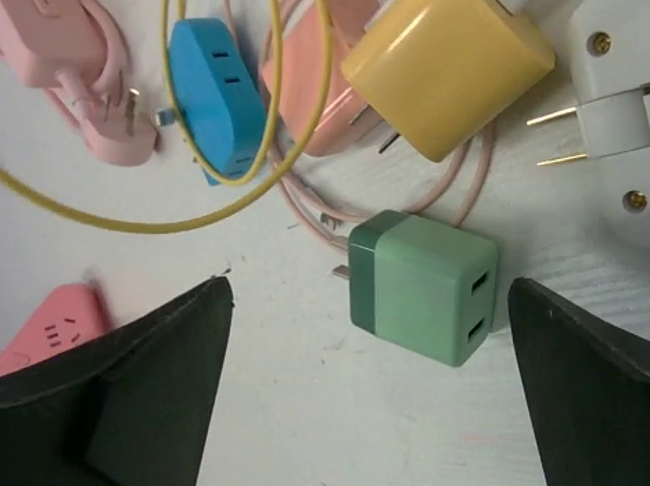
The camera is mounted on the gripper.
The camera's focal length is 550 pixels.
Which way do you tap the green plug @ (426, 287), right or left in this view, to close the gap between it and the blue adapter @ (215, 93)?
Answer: Left.
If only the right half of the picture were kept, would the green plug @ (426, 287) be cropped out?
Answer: No.
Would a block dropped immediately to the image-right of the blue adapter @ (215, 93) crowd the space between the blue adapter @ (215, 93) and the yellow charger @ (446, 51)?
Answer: Yes.
